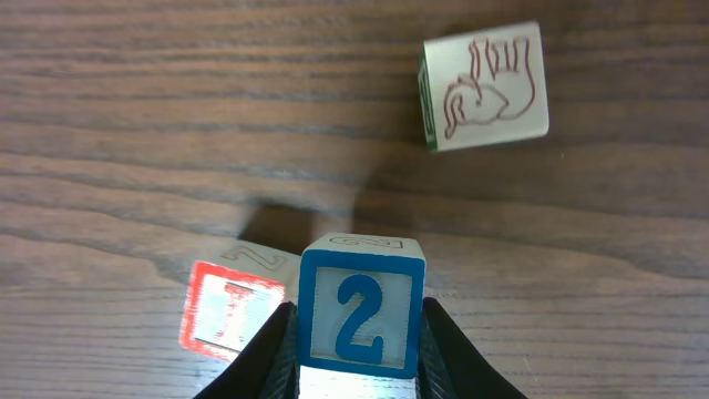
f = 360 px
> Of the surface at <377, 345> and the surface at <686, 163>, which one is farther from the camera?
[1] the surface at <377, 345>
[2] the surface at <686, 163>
2
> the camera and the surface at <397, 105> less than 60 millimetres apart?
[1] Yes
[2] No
2
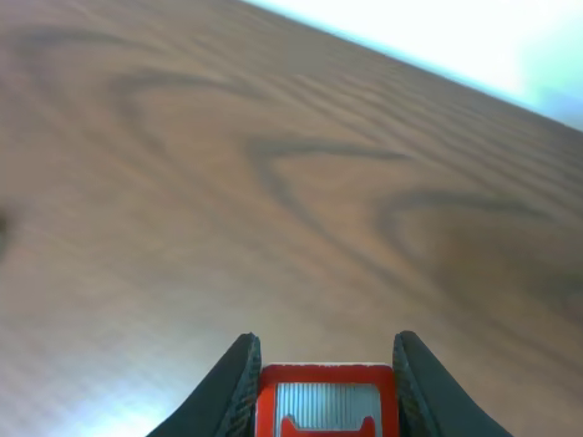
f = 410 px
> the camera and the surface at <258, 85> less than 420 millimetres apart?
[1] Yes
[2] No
1
